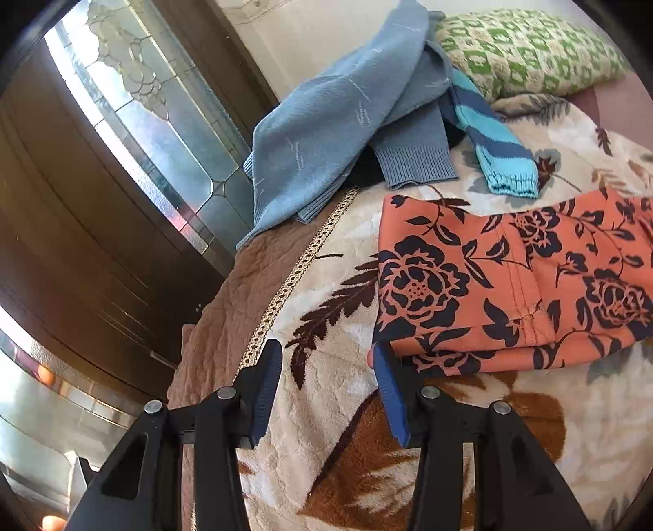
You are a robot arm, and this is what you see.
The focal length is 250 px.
What's the depth of the orange floral garment at pixel (510, 282) in this frame (centimeters)? roughly 12.8cm
Which one is more distant from the lens: the spot at pixel (442, 241) or the spot at pixel (440, 114)? the spot at pixel (440, 114)
The spot at pixel (356, 189) closer than the spot at pixel (389, 481)? Yes or no? no
Work out how far the spot at pixel (447, 180) is from the camera's viewpoint. Use centimeters. roughly 24.5cm
Now find how far the spot at pixel (298, 324) is from the orange floral garment at pixel (510, 282). Use centimeters. roughly 15.8cm
What's the distance to the spot at pixel (308, 315) from the camera position (centimeters)? roughly 19.6cm
So how far away from us is the spot at pixel (298, 324) in this picture (centimeters)? roughly 19.4cm
